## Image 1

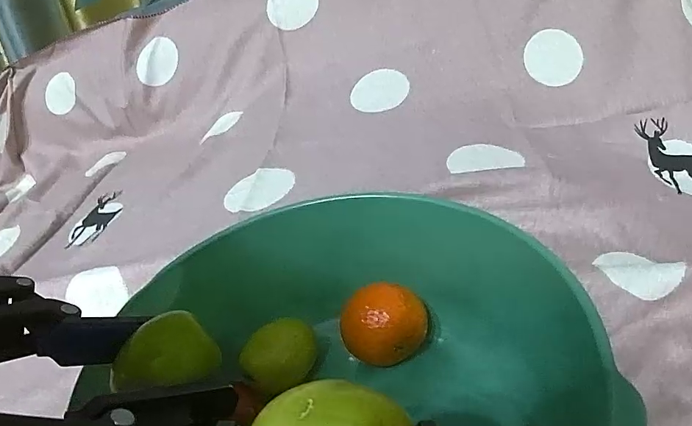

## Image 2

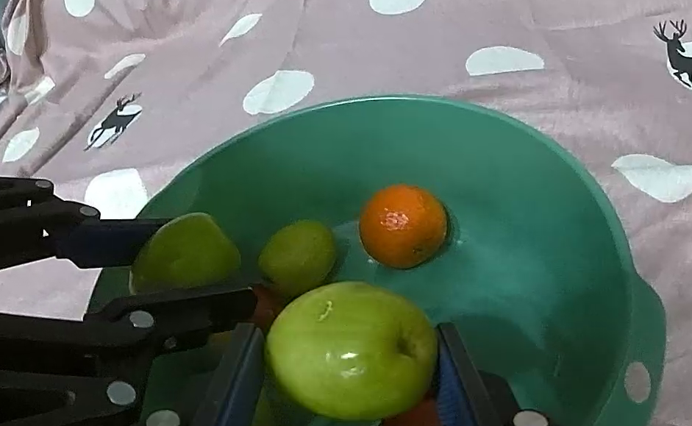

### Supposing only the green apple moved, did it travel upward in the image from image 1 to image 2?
yes

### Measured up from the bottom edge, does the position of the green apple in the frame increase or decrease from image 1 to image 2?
increase

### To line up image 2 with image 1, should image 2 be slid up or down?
down

